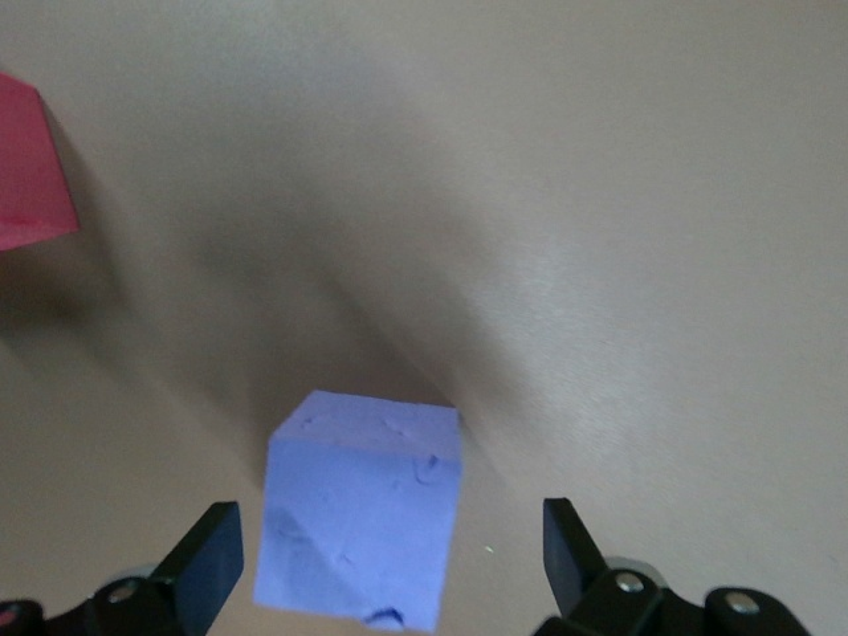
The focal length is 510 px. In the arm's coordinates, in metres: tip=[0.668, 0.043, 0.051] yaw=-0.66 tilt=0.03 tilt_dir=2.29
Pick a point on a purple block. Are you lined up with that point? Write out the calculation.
Purple block: pixel (363, 469)
Where the gripper would land: (393, 506)
Error right in the image ~ -0.009 m
Error up in the image ~ 0.013 m
Image right, in the arm's axes = (cos(yaw), sin(yaw)) = (cos(-0.66), sin(-0.66)) = (0.790, -0.613)
Image up, in the arm's axes = (-sin(yaw), cos(yaw)) = (0.613, 0.790)
Move = error right * image right + error up * image up = -0.009 * (0.790, -0.613) + 0.013 * (0.613, 0.790) = (0.001, 0.016) m
Target = tip + move = (0.668, 0.043) + (0.001, 0.016) = (0.669, 0.059) m
Distance to move = sqrt(0.001**2 + 0.016**2) = 0.016 m
Lined up (within 0.02 m)? 0.016 < 0.02, so yes
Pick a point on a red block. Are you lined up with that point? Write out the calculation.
Red block: pixel (36, 208)
Where the gripper would land: (393, 506)
Error right in the image ~ -0.136 m
Error up in the image ~ 0.099 m
Image right, in the arm's axes = (cos(yaw), sin(yaw)) = (cos(-0.66), sin(-0.66)) = (0.790, -0.613)
Image up, in the arm's axes = (-sin(yaw), cos(yaw)) = (0.613, 0.790)
Move = error right * image right + error up * image up = -0.136 * (0.790, -0.613) + 0.099 * (0.613, 0.790) = (-0.047, 0.162) m
Target = tip + move = (0.668, 0.043) + (-0.047, 0.162) = (0.621, 0.205) m
Distance to move = sqrt((-0.047)**2 + 0.162**2) = 0.169 m
Lined up (within 0.02 m)? 0.169 >= 0.02, so no
